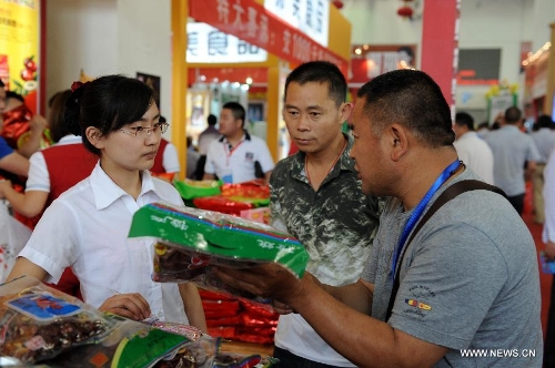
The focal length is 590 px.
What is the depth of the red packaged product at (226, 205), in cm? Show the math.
Edges: (194, 198), (249, 209)
Physical size ~ 33.8 cm
Size in pixels = sqrt((249 - 194)**2 + (209 - 198)**2) = 56 px
Distance = focal length * physical size / size in pixels = 590 * 33.8 / 56 = 356.1 cm
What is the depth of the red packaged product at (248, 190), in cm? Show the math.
Edges: (221, 189), (269, 189)
Physical size ~ 31.5 cm
Size in pixels = 269 - 221 = 48 px
Distance = focal length * physical size / size in pixels = 590 * 31.5 / 48 = 387.2 cm
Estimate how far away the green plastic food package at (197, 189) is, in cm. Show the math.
Edges: (174, 185), (221, 185)
Physical size ~ 29.6 cm
Size in pixels = 221 - 174 = 47 px
Distance = focal length * physical size / size in pixels = 590 * 29.6 / 47 = 371.6 cm
